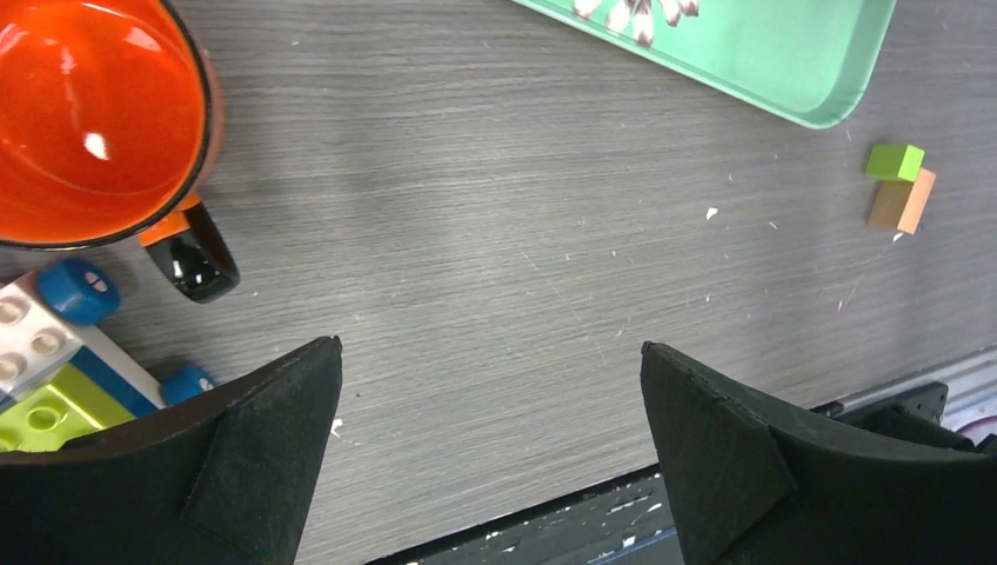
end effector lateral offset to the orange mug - Left by 15 cm
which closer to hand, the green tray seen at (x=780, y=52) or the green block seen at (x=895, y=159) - The green tray
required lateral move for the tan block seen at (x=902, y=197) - Right
